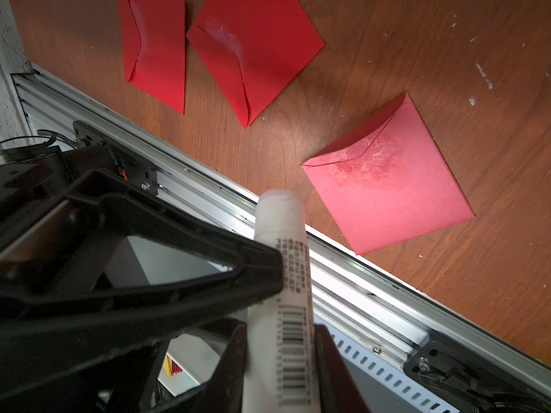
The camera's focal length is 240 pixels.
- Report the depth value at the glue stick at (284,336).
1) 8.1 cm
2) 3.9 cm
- 1
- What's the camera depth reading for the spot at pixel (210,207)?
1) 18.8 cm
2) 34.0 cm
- 2
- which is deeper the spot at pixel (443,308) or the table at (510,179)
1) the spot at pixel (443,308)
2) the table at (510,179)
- 1
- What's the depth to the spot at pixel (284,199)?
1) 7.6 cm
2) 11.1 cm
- 2
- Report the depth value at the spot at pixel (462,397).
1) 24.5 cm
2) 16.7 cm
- 1
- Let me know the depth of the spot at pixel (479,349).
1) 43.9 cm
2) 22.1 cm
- 2
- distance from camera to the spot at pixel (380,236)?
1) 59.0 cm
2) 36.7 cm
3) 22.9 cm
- 3
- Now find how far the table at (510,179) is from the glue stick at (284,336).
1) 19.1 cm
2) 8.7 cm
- 1
